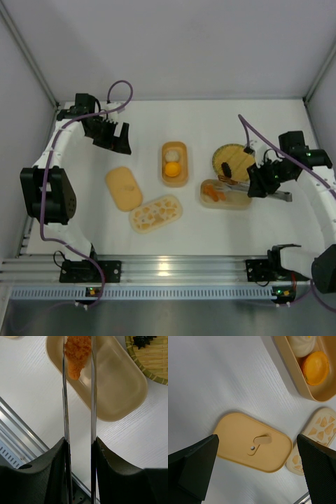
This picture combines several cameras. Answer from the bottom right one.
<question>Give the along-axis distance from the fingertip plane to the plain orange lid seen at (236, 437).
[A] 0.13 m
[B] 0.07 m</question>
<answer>B</answer>
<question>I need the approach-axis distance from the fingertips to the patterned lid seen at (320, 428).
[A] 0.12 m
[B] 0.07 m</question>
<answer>A</answer>
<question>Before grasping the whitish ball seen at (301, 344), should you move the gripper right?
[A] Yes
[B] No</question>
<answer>A</answer>
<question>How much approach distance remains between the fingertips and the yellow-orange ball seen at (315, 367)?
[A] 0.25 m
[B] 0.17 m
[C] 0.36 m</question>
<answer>B</answer>
